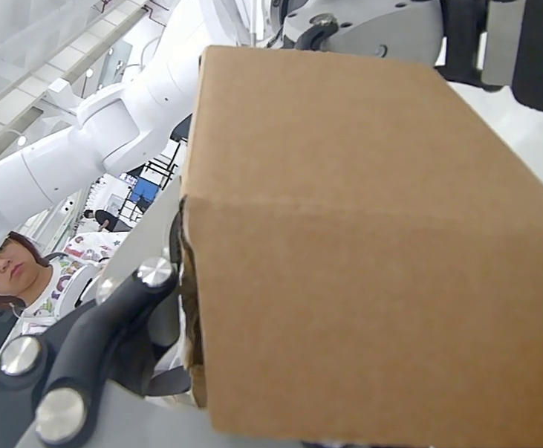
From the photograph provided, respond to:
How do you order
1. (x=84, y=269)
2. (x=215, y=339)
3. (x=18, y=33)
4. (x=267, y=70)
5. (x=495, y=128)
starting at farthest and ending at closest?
(x=18, y=33) > (x=84, y=269) > (x=495, y=128) > (x=267, y=70) > (x=215, y=339)

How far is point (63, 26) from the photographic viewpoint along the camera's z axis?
4.646 m

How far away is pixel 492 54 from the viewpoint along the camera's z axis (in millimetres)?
151

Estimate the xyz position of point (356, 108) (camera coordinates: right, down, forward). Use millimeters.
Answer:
(24, -32, 98)

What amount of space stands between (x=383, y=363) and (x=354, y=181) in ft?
0.112

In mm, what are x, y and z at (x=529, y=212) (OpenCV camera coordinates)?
(51, -2, 76)

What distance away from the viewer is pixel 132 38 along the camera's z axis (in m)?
5.281

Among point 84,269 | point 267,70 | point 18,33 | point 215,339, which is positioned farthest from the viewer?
point 18,33

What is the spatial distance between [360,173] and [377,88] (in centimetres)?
4.4

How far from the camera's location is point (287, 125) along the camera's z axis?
0.088 metres

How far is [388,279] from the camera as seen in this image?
2.67 inches

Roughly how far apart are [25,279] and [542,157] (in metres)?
0.982

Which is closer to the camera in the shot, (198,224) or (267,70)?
(198,224)

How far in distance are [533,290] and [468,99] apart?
349 millimetres

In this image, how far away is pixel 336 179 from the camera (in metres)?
0.076

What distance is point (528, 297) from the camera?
0.071m

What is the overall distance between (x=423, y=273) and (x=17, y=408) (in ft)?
0.257

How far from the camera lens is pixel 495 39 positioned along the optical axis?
5.74 inches

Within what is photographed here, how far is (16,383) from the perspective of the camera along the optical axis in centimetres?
6.4

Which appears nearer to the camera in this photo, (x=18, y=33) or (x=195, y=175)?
(x=195, y=175)

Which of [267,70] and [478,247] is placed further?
[267,70]

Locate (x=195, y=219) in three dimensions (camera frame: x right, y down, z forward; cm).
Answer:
(-1.4, -0.1, 6.4)
